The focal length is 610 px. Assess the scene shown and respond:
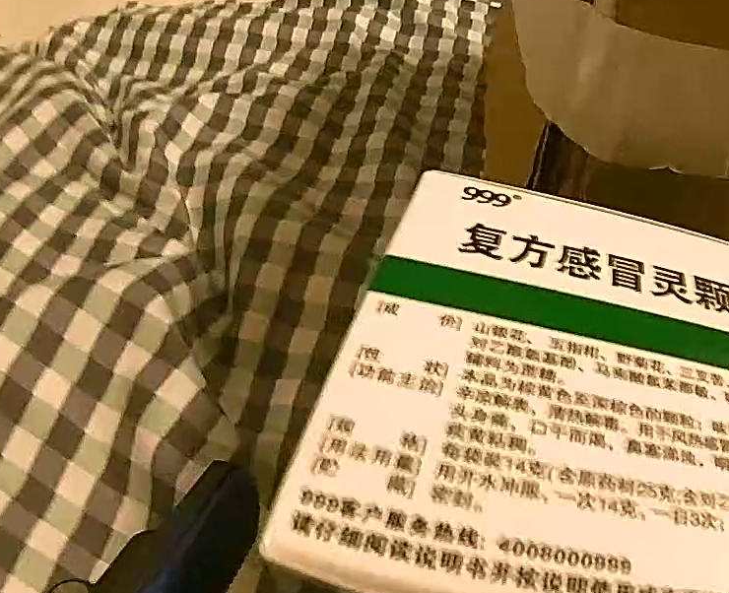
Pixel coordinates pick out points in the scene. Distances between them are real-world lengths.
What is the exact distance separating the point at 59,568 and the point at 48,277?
0.280ft

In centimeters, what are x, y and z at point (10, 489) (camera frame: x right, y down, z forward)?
(-8.8, 4.5, 12.4)

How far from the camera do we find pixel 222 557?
95 millimetres

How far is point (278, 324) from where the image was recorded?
18.6 cm

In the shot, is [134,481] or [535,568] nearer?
[535,568]

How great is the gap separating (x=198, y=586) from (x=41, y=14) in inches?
23.56

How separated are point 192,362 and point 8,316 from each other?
0.188ft

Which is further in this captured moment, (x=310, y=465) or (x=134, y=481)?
(x=134, y=481)

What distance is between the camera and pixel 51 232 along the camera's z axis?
0.607 feet

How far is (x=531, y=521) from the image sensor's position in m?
0.059

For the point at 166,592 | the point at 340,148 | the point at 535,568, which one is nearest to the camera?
the point at 535,568

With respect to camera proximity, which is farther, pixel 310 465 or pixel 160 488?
pixel 160 488

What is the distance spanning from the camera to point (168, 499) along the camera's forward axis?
14.7 cm

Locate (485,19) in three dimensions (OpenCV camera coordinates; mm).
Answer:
(68, -172, 342)

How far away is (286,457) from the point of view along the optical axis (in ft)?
0.543

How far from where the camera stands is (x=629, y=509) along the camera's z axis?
5.9cm

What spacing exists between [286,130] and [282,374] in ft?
0.395

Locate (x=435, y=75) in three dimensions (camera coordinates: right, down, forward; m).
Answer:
(0.034, -0.116, 0.302)

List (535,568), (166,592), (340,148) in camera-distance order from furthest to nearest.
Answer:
(340,148)
(166,592)
(535,568)

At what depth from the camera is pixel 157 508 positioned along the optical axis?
144mm

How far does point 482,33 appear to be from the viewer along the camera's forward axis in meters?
0.333

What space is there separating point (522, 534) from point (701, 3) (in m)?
0.095
